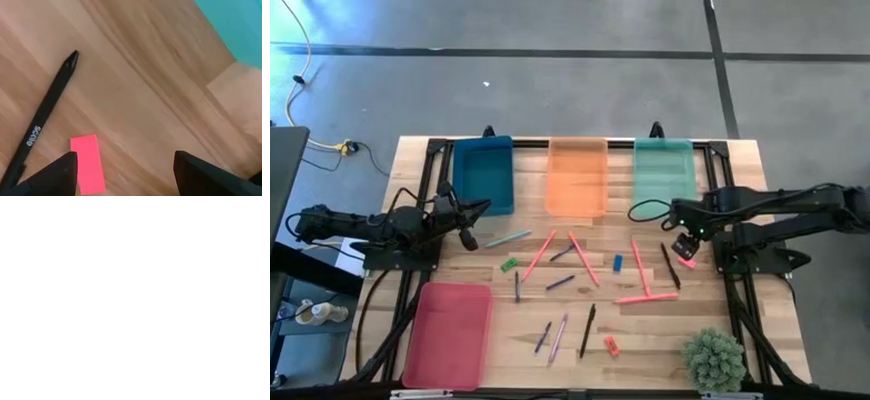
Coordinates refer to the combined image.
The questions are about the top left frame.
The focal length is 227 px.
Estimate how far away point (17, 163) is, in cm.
18.4
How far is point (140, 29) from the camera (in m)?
0.162
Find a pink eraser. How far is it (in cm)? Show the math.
Location: (87, 173)
Edge pixels: (82, 135), (93, 193)
Size in pixels = sqrt((93 - 82)^2 + (193 - 135)^2) = 59 px
Actual size: about 5.1 cm
Distance = focal length * actual size / size in pixels = 227 * 5.1 / 59 = 19.6 cm
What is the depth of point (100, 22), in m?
0.161
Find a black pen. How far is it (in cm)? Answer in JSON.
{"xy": [38, 132], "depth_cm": 17.6}
